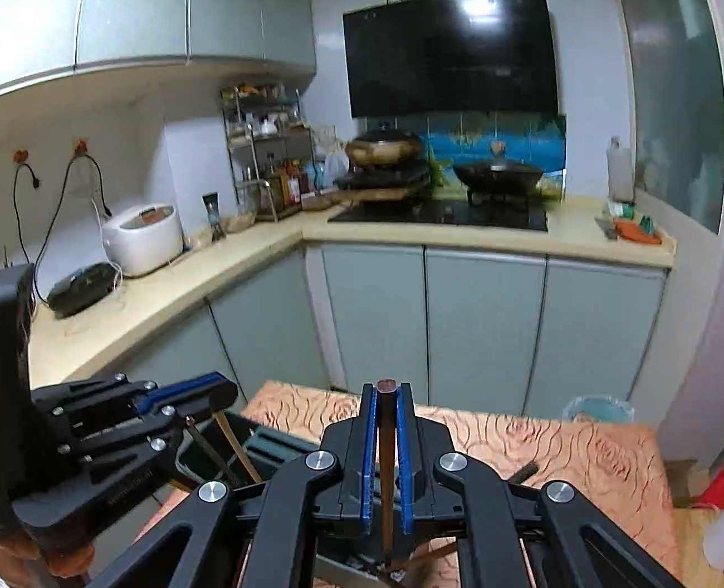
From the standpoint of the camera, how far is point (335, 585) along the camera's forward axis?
0.839ft

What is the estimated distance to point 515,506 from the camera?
0.059 metres

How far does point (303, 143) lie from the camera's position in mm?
1526

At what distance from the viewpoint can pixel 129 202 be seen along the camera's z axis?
1120 mm

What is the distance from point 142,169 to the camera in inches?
43.27

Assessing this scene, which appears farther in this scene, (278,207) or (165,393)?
(278,207)

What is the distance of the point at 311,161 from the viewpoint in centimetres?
155.7

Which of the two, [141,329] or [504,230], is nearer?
[141,329]

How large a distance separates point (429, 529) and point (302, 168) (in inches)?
62.84

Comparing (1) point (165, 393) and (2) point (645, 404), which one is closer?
(1) point (165, 393)

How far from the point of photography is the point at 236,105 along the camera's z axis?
1.137 meters

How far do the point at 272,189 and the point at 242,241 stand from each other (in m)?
0.303

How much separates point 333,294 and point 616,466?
3.420 feet

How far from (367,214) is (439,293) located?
1.322 ft

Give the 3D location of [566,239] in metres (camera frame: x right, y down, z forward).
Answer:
(0.557, -0.157, 0.816)

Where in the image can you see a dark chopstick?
(387, 476)

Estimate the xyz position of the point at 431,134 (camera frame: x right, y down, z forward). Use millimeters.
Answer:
(286, -688, 1338)

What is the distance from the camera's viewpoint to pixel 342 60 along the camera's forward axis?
1336mm
